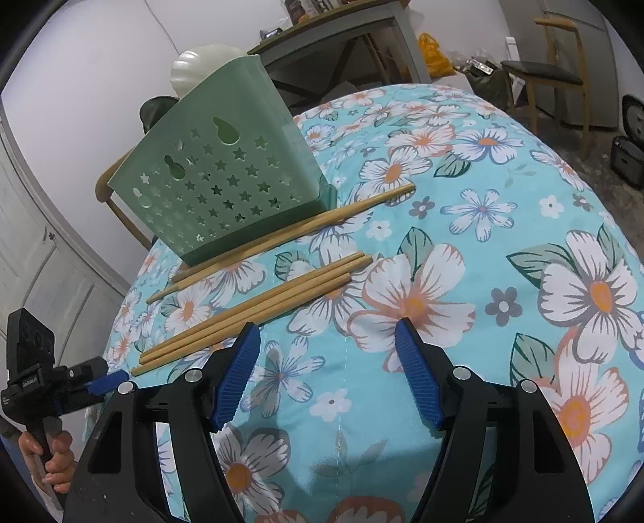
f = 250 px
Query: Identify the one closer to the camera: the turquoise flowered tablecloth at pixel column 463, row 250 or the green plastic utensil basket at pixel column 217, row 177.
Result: The turquoise flowered tablecloth.
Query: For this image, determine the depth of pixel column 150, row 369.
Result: 16.8 centimetres.
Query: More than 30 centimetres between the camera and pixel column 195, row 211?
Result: Nope.
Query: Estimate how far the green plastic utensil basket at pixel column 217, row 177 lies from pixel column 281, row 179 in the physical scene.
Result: 5.0 centimetres.
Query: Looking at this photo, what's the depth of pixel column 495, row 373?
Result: 7.7 centimetres.
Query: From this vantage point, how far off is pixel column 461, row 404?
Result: 5.8 centimetres.
